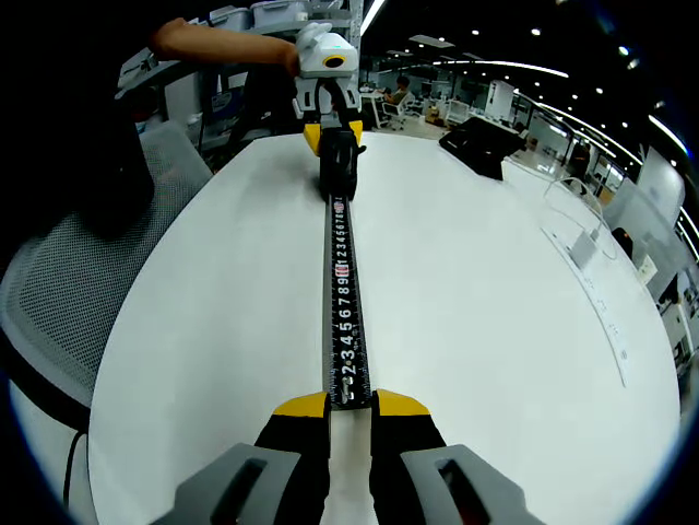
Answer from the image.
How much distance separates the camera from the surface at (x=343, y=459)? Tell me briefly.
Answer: Close to 10.3 centimetres.
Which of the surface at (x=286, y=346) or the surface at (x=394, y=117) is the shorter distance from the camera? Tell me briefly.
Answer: Closer: the surface at (x=286, y=346)
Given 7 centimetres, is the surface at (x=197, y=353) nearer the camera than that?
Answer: No.
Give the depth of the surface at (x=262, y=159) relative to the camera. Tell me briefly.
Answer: 40.3 centimetres, roughly.
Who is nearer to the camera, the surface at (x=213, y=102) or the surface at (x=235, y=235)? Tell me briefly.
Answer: Looks like the surface at (x=235, y=235).
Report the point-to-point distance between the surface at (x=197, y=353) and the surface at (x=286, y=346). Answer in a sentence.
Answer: I'd say 7.2 centimetres.
